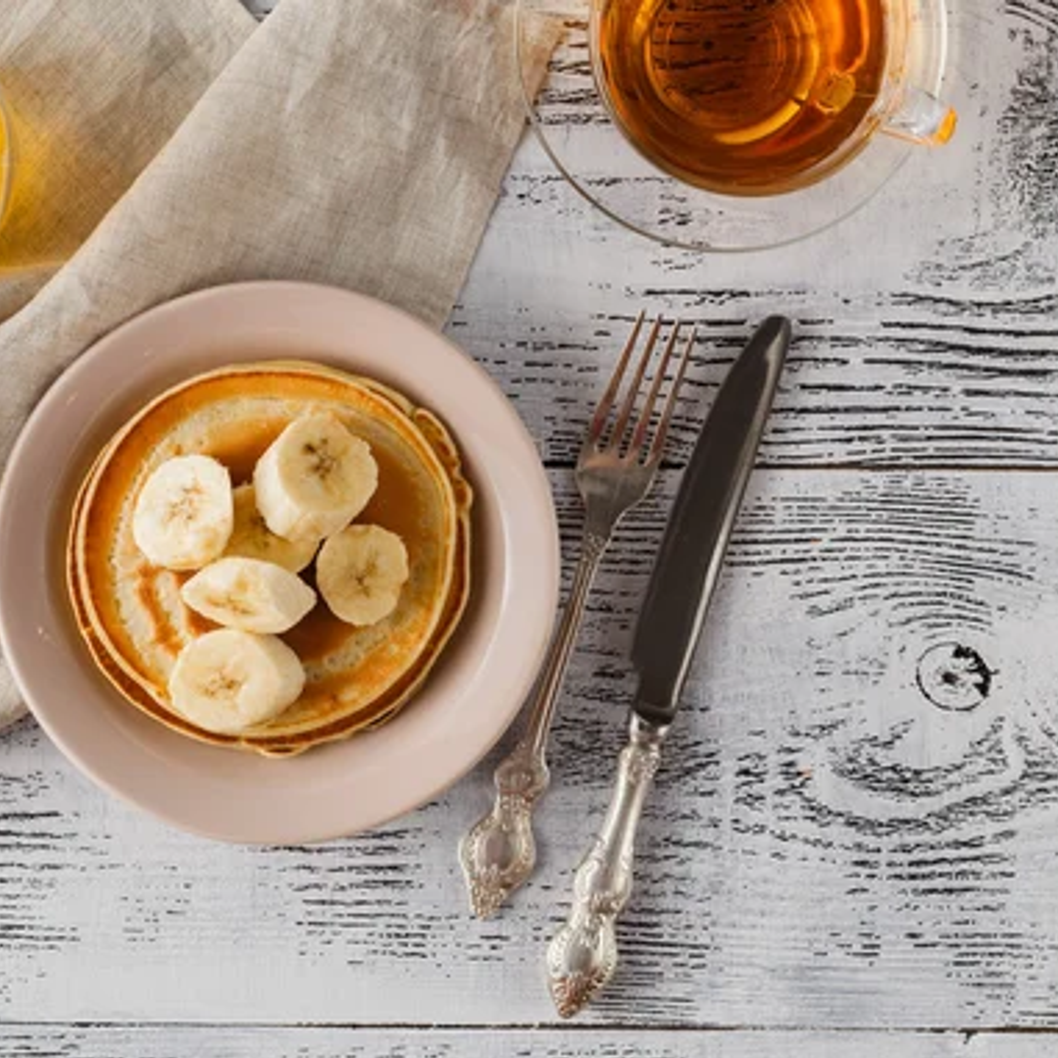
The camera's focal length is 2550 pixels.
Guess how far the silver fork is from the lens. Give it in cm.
84.6 centimeters
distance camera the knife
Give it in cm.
84.4 centimeters
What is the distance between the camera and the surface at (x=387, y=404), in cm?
79.9 centimeters
